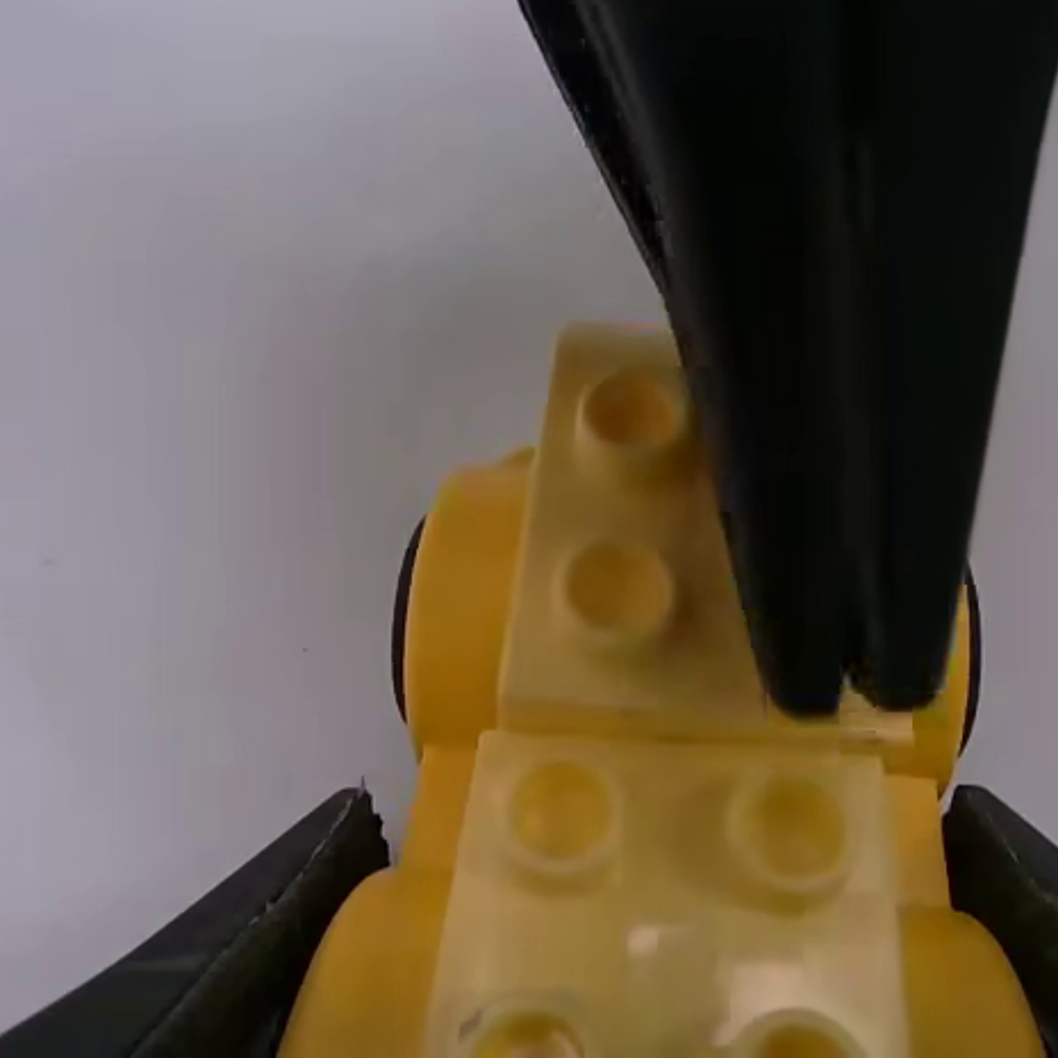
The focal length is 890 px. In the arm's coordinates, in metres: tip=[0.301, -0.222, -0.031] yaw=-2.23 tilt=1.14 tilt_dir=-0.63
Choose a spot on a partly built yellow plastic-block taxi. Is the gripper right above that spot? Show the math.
Partly built yellow plastic-block taxi: at (679, 968)
Going straight down, the gripper lands at: (645, 842)
Gap right in the picture ≈ 0.003 m
Gap up in the picture ≈ -0.019 m
Picture right, in the arm's axes = (cos(yaw), sin(yaw)) = (cos(-2.23), sin(-2.23)) = (-0.612, -0.790)
Picture up, in the arm's axes = (-sin(yaw), cos(yaw)) = (0.790, -0.612)
Move = gap right * picture right + gap up * picture up = 0.003 * (-0.612, -0.790) + (-0.019) * (0.790, -0.612) = (-0.017, 0.009) m
Goal = tip + move = (0.301, -0.222) + (-0.017, 0.009) = (0.284, -0.213) m
Length of the move = sqrt((-0.017)^2 + 0.009^2) = 0.019 m
Lined up (within 0.02 m)? 0.019 < 0.02, so yes
